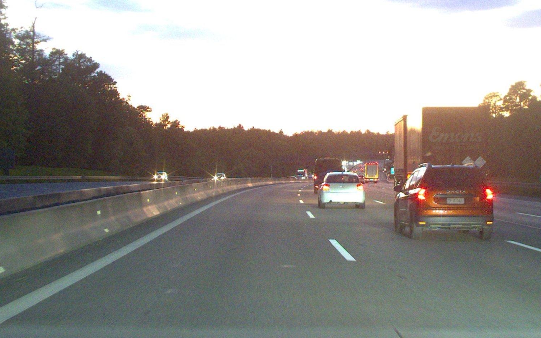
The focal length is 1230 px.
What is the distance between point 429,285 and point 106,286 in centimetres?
440

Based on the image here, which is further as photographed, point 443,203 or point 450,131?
point 450,131

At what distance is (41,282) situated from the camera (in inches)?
654

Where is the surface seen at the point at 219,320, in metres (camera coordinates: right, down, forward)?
(-0.53, 1.54, 12.55)

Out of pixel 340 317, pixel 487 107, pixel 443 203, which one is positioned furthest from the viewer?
pixel 487 107

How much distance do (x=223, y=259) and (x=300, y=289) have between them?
18.1 ft

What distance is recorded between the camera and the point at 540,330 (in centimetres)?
1198

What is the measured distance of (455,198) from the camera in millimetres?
24502

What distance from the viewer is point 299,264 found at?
20.3 metres

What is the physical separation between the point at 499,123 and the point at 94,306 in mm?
34076

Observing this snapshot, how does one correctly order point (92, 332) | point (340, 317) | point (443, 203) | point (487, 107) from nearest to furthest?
point (92, 332) → point (340, 317) → point (443, 203) → point (487, 107)

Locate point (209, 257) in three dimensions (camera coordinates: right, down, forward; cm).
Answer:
(-107, 155, 2157)

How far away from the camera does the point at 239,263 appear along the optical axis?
66.2 feet

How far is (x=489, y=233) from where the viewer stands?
24.5 m

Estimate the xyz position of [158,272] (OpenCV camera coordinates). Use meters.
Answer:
(-1.69, 1.55, 18.54)

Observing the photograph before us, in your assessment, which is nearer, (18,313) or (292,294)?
(18,313)

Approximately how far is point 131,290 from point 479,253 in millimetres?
9643

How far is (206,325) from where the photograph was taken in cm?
1208

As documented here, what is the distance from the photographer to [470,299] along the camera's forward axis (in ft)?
49.1

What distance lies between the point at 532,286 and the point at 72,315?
6.90 metres

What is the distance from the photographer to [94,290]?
1557 centimetres

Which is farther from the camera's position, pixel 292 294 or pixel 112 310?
pixel 292 294

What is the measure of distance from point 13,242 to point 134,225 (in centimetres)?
1285
